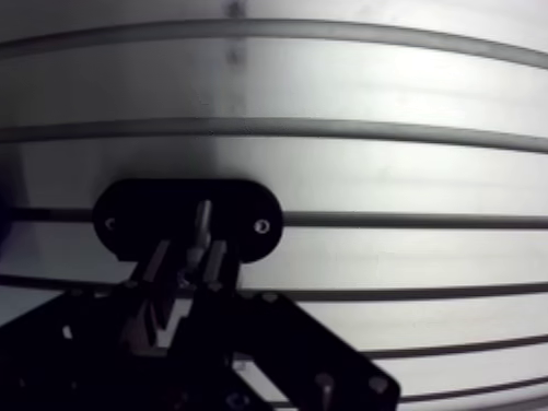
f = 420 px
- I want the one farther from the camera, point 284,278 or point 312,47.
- Looks like point 284,278.
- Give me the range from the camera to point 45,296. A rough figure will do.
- Approximately 10 inches.
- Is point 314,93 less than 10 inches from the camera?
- yes
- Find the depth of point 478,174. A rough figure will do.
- Around 9 inches.
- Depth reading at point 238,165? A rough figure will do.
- 8 inches, roughly.
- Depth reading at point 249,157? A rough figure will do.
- Close to 8 inches.
